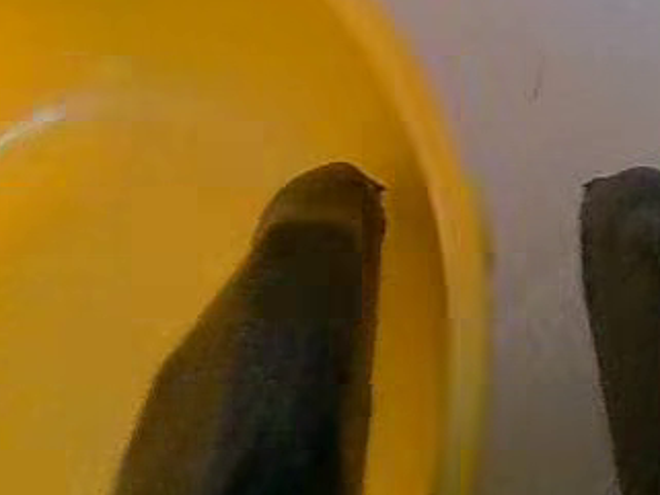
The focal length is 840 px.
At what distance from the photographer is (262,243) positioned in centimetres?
7.7

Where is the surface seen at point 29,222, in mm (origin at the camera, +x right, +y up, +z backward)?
(-51, 5, -148)

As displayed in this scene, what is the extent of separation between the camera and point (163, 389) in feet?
0.227

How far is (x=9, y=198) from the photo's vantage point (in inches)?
5.95

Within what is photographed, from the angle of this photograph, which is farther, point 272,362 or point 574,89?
point 574,89

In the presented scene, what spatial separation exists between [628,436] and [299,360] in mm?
38

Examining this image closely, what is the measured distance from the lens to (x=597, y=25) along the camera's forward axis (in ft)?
0.436

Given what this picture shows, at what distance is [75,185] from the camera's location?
0.477ft

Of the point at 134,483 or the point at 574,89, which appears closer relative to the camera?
the point at 134,483

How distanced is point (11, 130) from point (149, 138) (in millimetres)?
31

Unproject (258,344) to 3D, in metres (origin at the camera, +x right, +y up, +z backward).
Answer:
(-0.005, -0.007, -0.065)

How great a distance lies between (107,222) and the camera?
141 millimetres

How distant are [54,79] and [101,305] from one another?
42mm

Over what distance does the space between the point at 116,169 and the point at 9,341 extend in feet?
0.109

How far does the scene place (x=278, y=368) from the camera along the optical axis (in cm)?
6.3

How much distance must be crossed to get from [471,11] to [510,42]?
11mm

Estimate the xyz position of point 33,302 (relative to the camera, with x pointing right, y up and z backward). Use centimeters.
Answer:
(-4.9, -0.9, -14.4)

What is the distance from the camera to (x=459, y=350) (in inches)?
3.36

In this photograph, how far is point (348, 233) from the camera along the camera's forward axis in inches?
3.05
